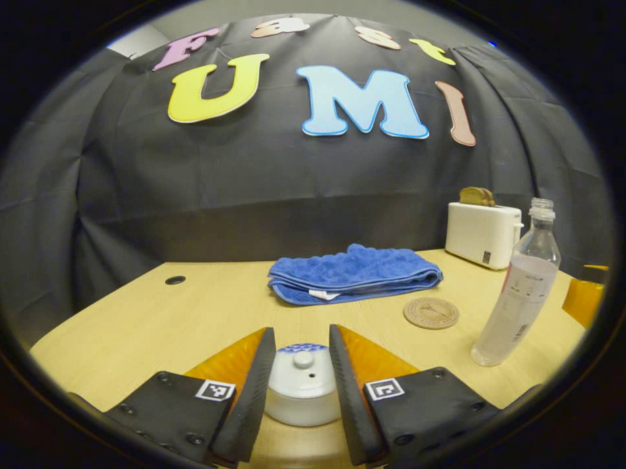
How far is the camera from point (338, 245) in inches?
23.35

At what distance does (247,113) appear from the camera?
0.49m

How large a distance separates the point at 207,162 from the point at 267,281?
0.41 metres

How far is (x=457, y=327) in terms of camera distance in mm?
230

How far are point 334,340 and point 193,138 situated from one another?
2.164 feet

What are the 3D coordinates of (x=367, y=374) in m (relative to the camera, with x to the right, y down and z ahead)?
(0.028, 0.076, 0.077)

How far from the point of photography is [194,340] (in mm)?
237

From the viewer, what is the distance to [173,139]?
1.555 ft

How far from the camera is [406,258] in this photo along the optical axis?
1.492 feet

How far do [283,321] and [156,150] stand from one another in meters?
0.66

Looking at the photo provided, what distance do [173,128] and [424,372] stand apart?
772 millimetres

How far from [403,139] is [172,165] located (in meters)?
0.70

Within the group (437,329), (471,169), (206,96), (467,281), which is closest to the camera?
(437,329)

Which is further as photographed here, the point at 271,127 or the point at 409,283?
the point at 271,127

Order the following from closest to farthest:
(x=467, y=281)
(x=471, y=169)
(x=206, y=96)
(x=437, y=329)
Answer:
(x=437, y=329)
(x=467, y=281)
(x=206, y=96)
(x=471, y=169)

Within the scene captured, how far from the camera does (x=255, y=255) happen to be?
1.920 feet

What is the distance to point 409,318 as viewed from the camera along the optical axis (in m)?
0.28

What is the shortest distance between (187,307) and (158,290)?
149 millimetres

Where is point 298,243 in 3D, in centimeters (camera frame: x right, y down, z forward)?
(-4.1, 3.0, 58.3)

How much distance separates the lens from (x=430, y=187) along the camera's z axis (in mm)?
564

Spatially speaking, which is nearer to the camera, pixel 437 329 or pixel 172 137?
pixel 437 329

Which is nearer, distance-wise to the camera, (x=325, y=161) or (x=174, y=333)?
(x=174, y=333)

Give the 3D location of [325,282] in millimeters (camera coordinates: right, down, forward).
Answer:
(26, 107, 399)
